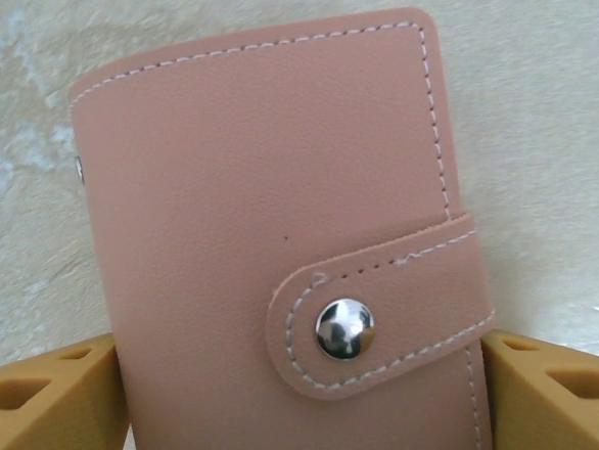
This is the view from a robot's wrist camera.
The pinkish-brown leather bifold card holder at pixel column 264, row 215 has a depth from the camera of 3 inches.
